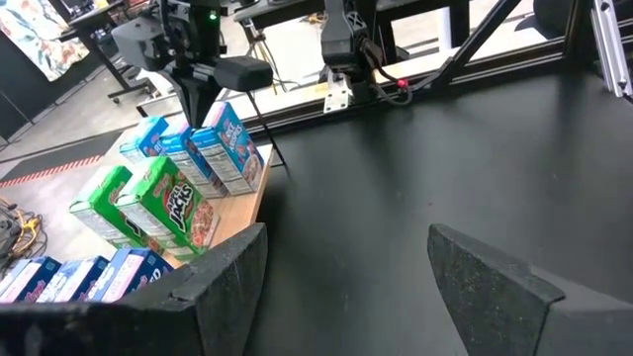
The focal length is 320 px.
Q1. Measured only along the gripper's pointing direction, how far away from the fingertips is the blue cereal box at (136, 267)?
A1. 12.8 centimeters

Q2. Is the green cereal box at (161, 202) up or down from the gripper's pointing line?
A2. down

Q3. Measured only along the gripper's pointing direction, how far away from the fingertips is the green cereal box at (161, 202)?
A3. 24.5 centimeters

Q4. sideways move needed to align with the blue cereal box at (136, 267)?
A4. 16.3 centimeters to the left

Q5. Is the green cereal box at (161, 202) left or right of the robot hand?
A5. left

